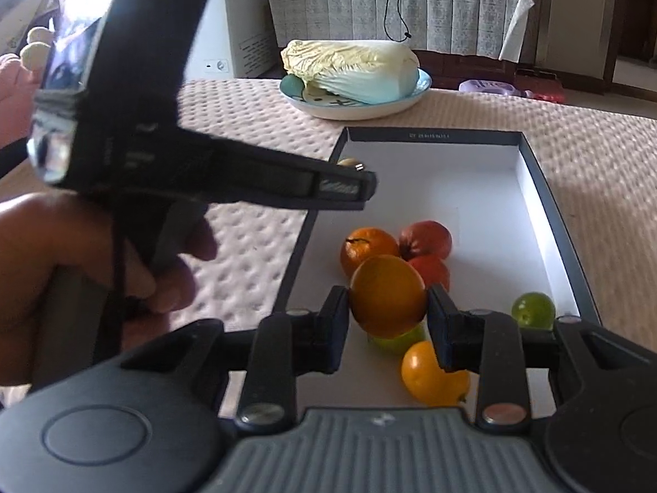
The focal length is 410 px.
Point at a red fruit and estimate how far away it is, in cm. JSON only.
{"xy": [426, 237], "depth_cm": 27.1}
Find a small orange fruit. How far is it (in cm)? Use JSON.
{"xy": [435, 388], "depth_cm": 18.2}
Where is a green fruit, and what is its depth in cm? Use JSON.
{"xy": [533, 308], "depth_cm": 22.4}
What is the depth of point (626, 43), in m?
2.786
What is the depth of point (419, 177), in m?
0.386
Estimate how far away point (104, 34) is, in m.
0.088
